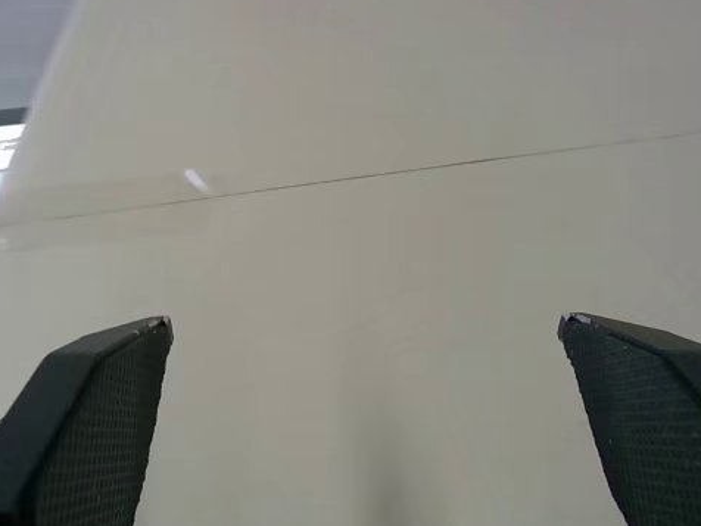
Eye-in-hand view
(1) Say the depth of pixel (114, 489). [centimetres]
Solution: approx. 7.3 centimetres
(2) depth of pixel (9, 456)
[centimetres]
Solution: approx. 5.7 centimetres
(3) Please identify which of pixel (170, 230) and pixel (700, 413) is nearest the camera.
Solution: pixel (700, 413)
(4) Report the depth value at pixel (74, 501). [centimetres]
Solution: approx. 6.2 centimetres
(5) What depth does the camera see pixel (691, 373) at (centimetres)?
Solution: approx. 7.2 centimetres
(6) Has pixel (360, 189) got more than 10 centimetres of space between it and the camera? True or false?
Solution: true
